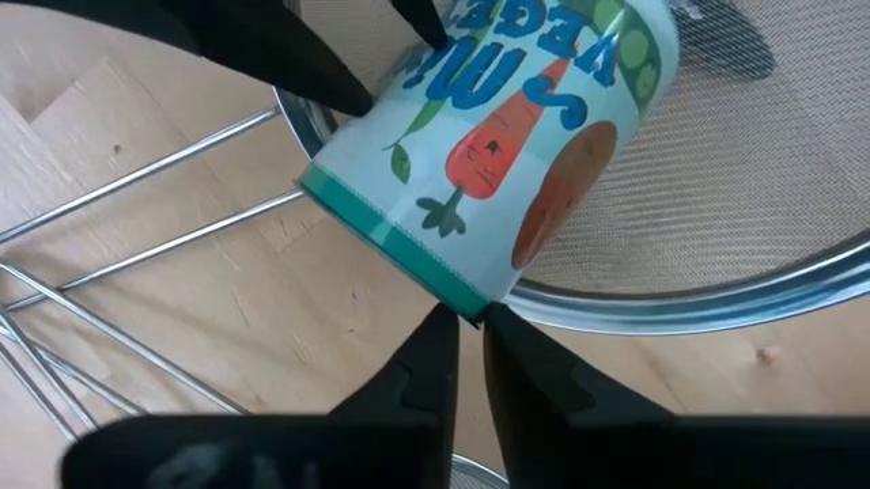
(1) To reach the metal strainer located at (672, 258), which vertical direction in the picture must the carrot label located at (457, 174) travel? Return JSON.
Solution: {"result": "down"}
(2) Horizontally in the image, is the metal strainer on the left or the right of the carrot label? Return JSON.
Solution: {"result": "right"}
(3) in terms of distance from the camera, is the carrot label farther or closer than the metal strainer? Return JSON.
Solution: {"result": "closer"}
